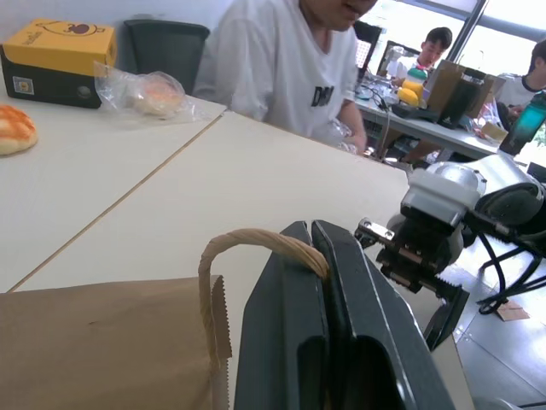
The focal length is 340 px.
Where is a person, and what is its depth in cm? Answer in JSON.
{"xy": [290, 51], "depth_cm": 80.3}
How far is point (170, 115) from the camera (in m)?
0.633
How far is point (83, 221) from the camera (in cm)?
35.4
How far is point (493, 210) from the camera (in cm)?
29.5
